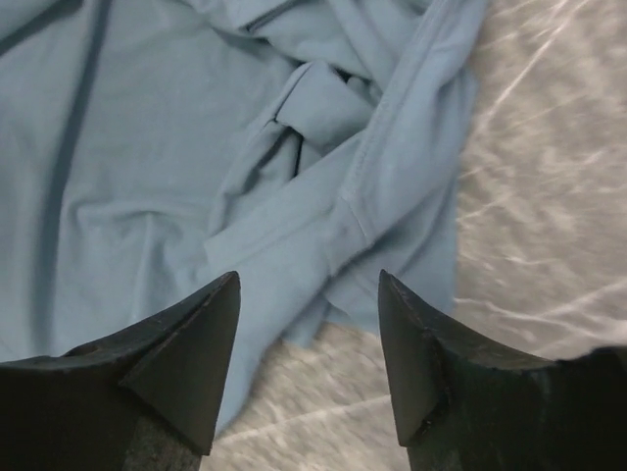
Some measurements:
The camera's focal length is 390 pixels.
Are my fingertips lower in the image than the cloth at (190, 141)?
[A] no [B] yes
[B] yes
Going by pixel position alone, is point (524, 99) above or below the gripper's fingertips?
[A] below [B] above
[B] above
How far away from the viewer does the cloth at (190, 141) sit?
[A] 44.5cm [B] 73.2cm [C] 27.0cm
[C] 27.0cm
